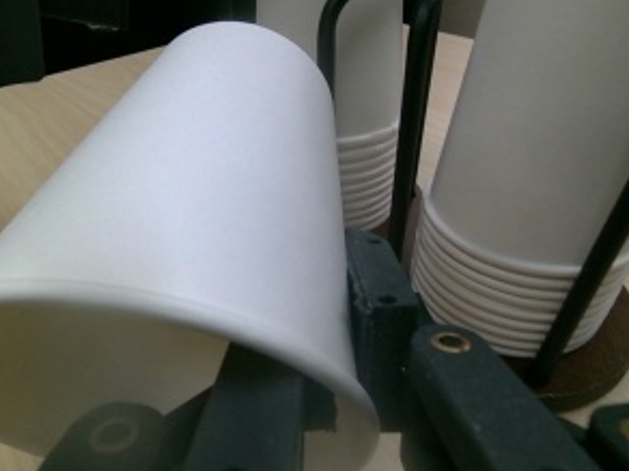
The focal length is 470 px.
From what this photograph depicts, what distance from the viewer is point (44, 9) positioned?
0.594 ft

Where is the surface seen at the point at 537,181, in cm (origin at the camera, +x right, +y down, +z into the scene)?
(6.5, -1.6, 13.9)

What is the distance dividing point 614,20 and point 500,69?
0.029 meters

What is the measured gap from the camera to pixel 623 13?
112mm

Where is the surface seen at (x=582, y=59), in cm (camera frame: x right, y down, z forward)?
(6.7, -4.4, 12.0)

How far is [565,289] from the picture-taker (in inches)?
5.97

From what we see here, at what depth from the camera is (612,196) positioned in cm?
13.6

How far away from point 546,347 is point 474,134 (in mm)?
75

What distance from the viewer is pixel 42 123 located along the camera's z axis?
0.368 m

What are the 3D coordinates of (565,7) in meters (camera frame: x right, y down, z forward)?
(0.061, -0.056, 0.117)

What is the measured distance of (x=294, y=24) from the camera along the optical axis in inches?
7.18

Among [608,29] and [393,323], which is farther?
[608,29]

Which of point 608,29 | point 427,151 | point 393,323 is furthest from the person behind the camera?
point 427,151

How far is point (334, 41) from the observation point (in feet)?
0.540

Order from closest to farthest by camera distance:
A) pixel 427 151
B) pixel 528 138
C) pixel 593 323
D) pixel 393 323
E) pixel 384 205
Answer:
pixel 393 323 → pixel 528 138 → pixel 593 323 → pixel 384 205 → pixel 427 151

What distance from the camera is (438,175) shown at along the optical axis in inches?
6.80

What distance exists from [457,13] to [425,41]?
171.0cm

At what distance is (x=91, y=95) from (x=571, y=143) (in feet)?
1.333

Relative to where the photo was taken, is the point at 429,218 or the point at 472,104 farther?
the point at 429,218

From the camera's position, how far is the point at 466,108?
0.152 meters

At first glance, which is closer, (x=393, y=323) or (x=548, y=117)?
(x=393, y=323)

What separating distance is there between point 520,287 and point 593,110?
0.059 meters

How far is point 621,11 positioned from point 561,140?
1.28 inches
